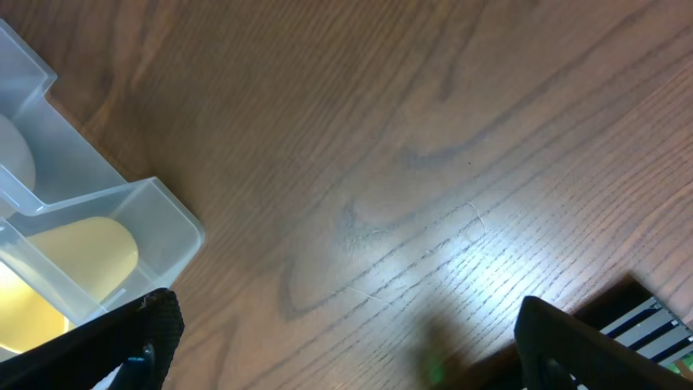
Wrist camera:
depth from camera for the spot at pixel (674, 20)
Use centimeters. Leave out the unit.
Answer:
21.3
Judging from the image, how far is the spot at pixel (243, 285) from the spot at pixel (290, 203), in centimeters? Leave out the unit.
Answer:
9.2
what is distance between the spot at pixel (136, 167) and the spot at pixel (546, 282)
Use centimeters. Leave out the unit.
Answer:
34.1
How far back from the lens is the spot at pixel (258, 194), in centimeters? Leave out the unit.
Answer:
28.0
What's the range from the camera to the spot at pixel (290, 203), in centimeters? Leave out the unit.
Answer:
27.9
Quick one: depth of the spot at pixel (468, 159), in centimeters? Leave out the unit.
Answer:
25.3
